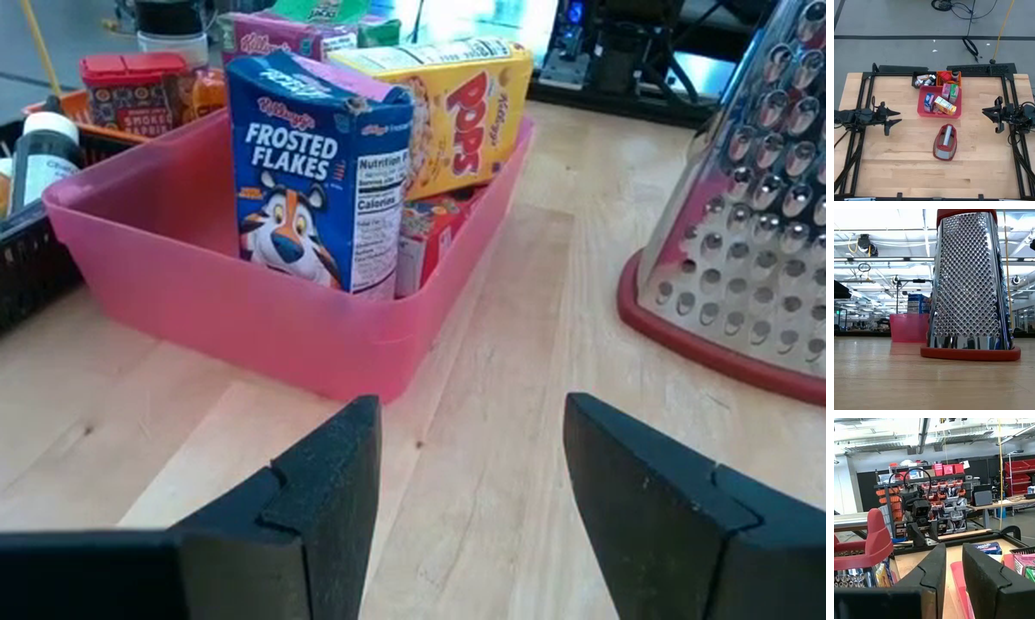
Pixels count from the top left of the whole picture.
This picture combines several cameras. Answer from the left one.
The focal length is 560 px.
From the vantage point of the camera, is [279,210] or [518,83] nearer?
[279,210]

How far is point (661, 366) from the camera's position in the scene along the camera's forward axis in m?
0.299

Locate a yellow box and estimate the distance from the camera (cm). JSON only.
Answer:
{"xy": [447, 104], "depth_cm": 30.3}

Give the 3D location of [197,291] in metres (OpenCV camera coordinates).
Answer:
(-0.095, -0.008, 0.247)

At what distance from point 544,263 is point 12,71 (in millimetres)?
3480

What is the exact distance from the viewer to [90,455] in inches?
8.77

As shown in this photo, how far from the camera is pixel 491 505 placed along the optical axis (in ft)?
0.728

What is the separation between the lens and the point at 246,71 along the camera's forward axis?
236mm

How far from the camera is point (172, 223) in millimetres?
337

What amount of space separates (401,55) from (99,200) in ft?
0.563

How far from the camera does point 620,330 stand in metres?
0.321

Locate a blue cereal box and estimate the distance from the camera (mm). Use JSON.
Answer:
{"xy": [320, 172], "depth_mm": 236}

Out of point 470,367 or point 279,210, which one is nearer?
point 279,210

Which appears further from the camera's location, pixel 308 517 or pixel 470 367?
pixel 470 367

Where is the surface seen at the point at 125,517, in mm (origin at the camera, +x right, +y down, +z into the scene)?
(-106, 76, 203)

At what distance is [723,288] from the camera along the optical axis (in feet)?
0.941

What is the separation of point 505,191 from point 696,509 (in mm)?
330

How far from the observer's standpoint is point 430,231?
0.311m

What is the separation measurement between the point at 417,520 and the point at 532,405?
86 millimetres
